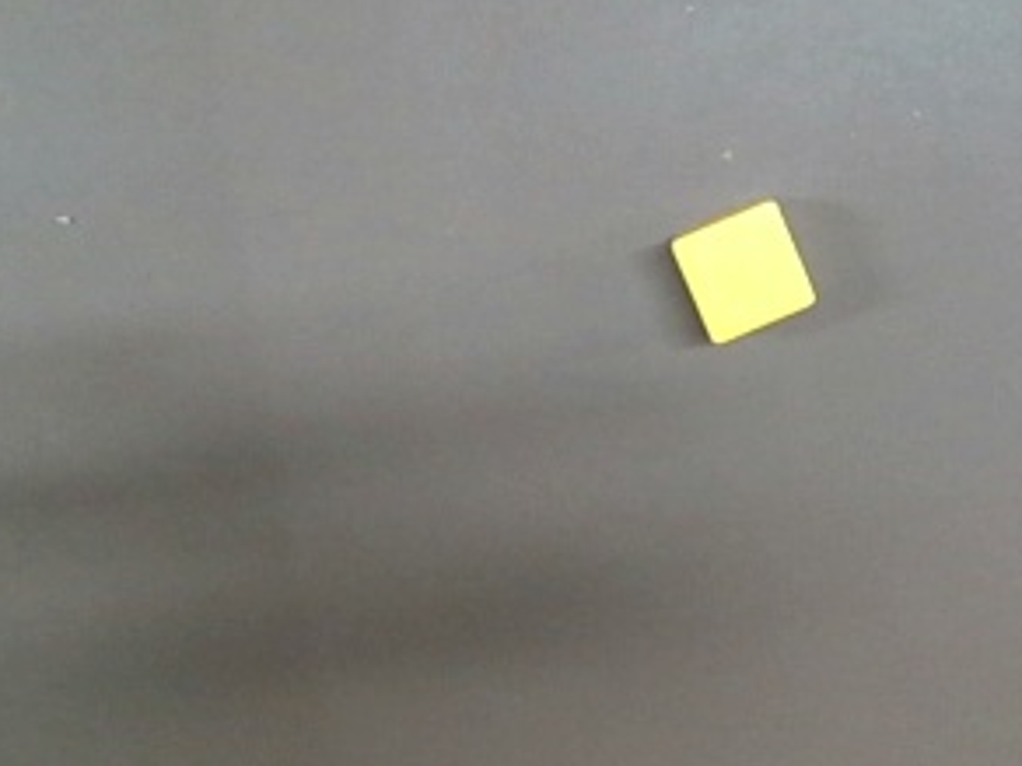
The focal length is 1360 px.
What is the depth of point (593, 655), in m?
0.681
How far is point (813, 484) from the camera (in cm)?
66.3
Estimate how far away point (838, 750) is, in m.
0.690
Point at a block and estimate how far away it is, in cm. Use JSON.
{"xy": [743, 271], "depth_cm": 60.9}
